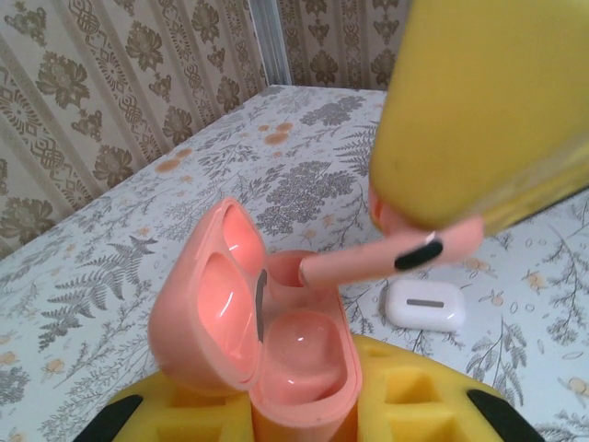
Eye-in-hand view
Q: If you stretched a string from the white charging case seen at (430,306) straight to the coral charging case seen at (236,324), how long would it be? Use a full sentence.
A: The distance separating the white charging case seen at (430,306) and the coral charging case seen at (236,324) is roughly 9.3 in.
Q: So how long's the white charging case seen at (430,306)? Use a full sentence.
A: The longest side of the white charging case seen at (430,306) is approximately 2.3 in.
Q: From this photo, how wide is the white charging case seen at (430,306)? Use a full sentence.
A: For the white charging case seen at (430,306), the width is 1.5 in.
Q: Ranking the coral charging case seen at (236,324) and the white charging case seen at (430,306) by distance from the camera, which comes out farther? Use a full sentence.
A: Out of the coral charging case seen at (236,324) and the white charging case seen at (430,306), the one further from the camera is the white charging case.
